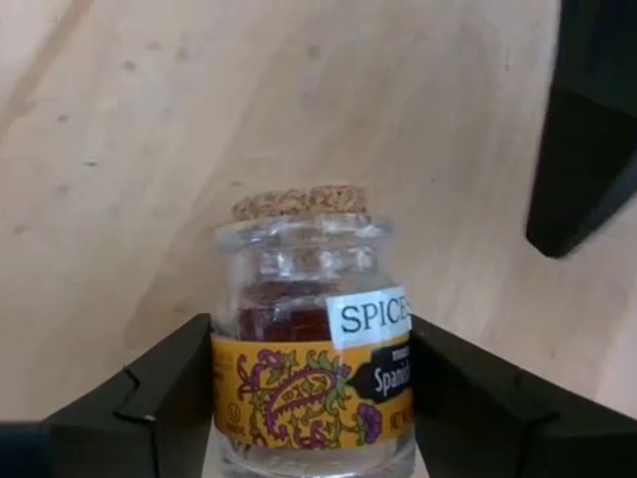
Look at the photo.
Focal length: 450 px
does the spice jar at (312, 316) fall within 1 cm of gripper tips nope
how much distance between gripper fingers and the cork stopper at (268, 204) 3.4 cm
